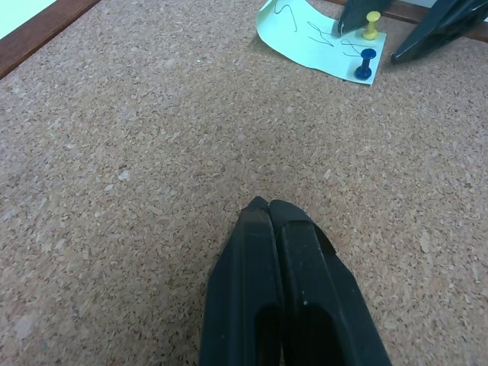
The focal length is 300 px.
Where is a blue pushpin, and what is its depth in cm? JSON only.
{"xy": [363, 72], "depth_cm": 14.5}
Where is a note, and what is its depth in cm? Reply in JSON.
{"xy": [306, 36], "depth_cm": 16.3}
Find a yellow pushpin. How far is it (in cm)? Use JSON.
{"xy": [370, 34], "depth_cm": 16.2}
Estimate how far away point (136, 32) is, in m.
0.157
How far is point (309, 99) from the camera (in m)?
0.138
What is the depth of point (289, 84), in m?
0.142
